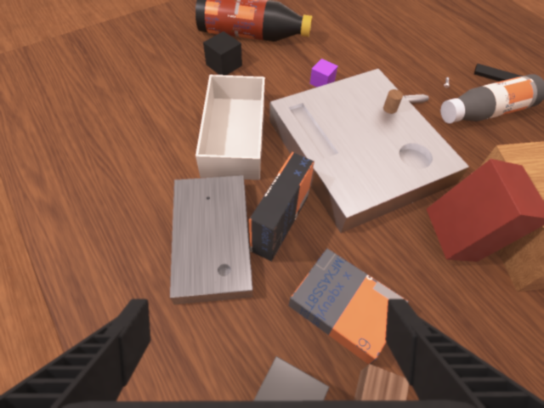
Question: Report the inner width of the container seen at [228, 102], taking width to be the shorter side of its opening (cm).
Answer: about 7 cm

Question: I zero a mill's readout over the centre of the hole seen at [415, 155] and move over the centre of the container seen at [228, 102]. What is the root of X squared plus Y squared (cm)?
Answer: about 22 cm

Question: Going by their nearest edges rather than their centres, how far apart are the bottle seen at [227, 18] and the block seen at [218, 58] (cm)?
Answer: about 3 cm

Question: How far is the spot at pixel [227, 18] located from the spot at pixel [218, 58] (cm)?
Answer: about 8 cm

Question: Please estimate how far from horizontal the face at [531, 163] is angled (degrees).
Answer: about 0°

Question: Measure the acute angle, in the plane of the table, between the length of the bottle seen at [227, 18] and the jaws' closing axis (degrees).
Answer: about 11°

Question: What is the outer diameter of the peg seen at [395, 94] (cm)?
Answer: about 2 cm

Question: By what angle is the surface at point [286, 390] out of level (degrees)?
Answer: about 0°

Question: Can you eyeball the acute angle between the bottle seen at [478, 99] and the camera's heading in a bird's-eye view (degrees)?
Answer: about 68°

